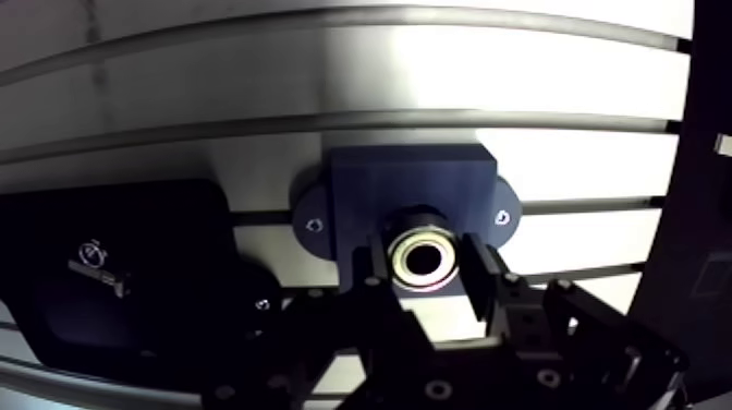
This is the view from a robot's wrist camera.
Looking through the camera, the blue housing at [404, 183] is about 18 centimeters away.
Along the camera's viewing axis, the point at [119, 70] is 18 centimeters out.
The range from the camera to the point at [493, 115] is 20 centimeters.
